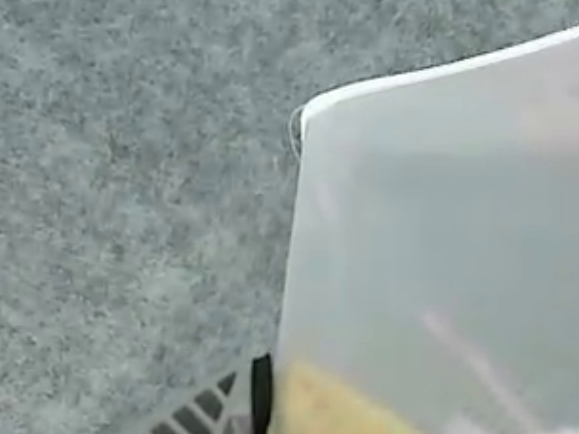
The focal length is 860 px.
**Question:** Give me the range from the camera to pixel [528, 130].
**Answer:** 8.1 inches

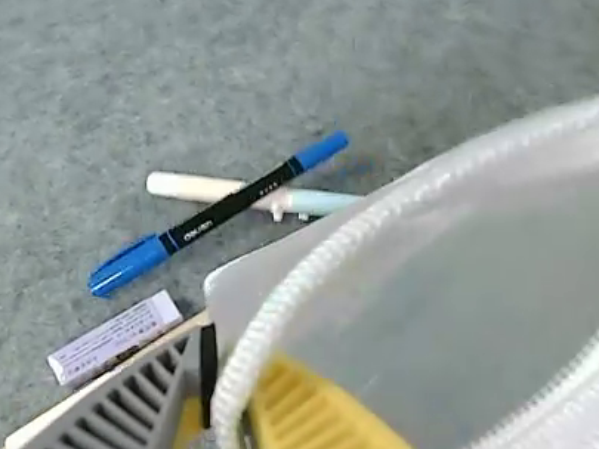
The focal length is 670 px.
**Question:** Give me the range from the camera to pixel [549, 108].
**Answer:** 14.2 inches

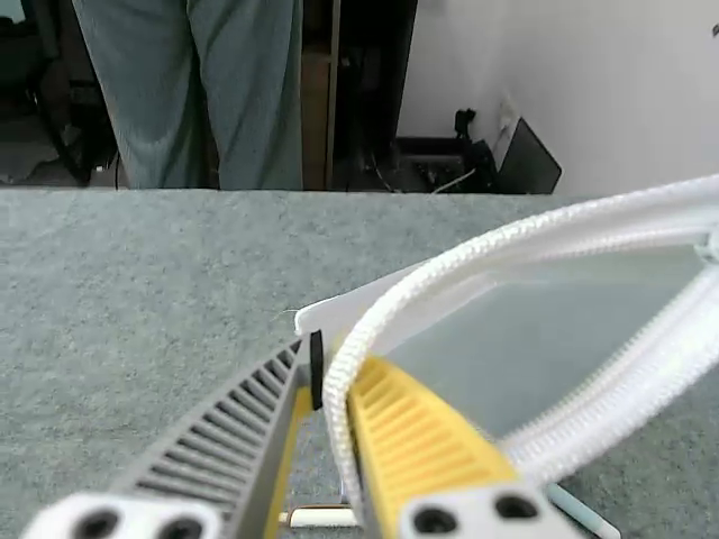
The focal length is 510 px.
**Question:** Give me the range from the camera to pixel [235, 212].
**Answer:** 21.7 inches

